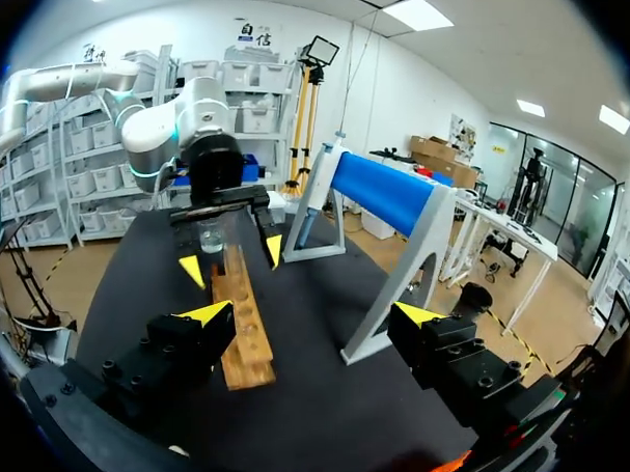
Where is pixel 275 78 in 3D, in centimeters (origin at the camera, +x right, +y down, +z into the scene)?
(-33.6, -133.9, 149.0)

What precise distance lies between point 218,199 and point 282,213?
42.7 cm

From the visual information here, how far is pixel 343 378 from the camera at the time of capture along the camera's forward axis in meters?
0.270

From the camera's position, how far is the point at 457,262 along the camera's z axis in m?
1.810

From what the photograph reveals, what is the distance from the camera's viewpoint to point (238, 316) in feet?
0.833

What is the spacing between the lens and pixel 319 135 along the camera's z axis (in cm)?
242.7

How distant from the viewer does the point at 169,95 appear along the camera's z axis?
4.025ft

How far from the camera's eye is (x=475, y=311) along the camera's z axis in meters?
1.116

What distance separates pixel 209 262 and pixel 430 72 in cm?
405.7

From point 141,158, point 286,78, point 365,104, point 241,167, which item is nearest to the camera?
point 241,167

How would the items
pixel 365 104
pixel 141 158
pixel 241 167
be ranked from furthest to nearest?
1. pixel 365 104
2. pixel 141 158
3. pixel 241 167

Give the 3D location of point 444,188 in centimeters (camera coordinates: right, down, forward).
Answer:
(13.7, -4.9, 19.8)

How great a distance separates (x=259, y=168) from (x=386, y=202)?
1826 mm

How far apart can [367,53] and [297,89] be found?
150.2 centimetres

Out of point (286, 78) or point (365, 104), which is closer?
point (286, 78)

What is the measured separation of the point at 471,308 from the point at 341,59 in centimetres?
287.9

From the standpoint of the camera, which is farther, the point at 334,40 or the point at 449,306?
the point at 334,40

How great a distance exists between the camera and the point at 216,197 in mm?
252

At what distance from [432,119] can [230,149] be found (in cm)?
393.9

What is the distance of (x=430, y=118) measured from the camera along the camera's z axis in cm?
293.1

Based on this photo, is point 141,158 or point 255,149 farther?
point 255,149

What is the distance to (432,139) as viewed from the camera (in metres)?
3.047

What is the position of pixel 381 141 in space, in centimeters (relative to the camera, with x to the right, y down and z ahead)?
(94.9, -133.7, 281.2)
